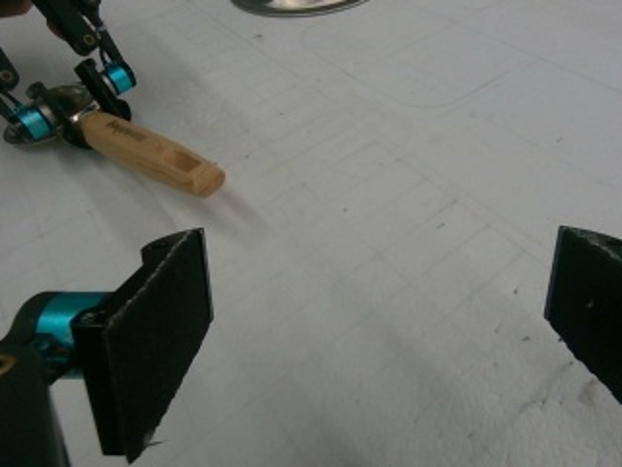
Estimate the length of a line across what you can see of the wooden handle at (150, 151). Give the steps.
Actual size ≈ 1.9 cm
Opposite edges: (142, 170), (158, 135)
Size in pixels = √((158 - 142)² + (170 - 135)²) = 38 px
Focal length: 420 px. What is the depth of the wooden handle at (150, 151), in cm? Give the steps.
Distance from the camera = focal length · actual size / size in pixels = 420 · 1.9 / 38 = 21.0 cm
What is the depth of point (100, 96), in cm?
23.5
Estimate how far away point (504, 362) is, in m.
0.15
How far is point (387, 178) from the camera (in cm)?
21.3
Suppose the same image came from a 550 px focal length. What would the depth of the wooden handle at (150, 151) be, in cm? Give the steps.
Distance from the camera = focal length · actual size / size in pixels = 550 · 1.9 / 38 = 27.5 cm
